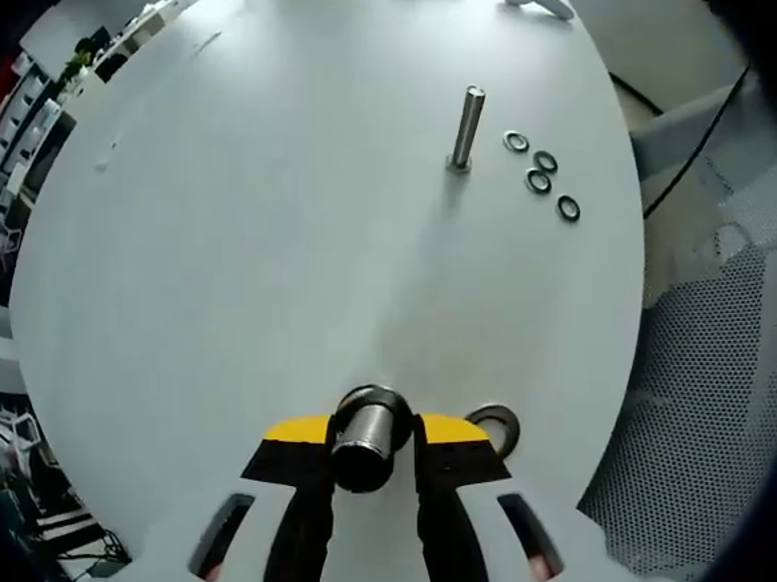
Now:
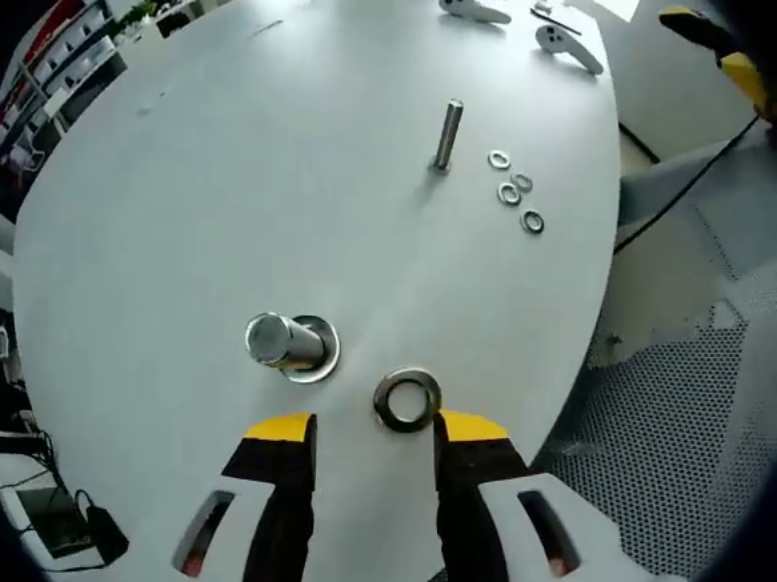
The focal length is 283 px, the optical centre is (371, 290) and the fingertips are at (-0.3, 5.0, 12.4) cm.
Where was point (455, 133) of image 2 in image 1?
[475, 126]
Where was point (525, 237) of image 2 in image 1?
[564, 227]
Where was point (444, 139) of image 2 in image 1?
[463, 133]
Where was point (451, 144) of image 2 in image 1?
[471, 138]
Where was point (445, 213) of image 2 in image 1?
[480, 219]
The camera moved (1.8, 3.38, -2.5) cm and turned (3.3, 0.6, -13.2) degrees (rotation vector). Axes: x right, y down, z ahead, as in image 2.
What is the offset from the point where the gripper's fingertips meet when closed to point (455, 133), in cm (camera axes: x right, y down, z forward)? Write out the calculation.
Match in image 1: (475, 126)
Lens distortion: too large to triangulate
Depth: about 15.1 cm
Right of the camera: about 5.2 cm
Down from the camera: about -9.7 cm
Offset = (right, down, depth) - fingertips = (5.2, -9.7, 15.1) - (-0.3, 5.0, 12.4) = (5.5, -14.7, 2.7) cm
Between the fingers? no
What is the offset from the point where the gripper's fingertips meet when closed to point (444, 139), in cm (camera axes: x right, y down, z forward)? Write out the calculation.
Match in image 1: (463, 133)
Lens distortion: too large to triangulate
Depth: about 15.7 cm
Right of the camera: about 4.6 cm
Down from the camera: about -9.6 cm
Offset = (right, down, depth) - fingertips = (4.6, -9.6, 15.7) - (-0.3, 5.0, 12.4) = (4.9, -14.6, 3.3) cm
Between the fingers? no
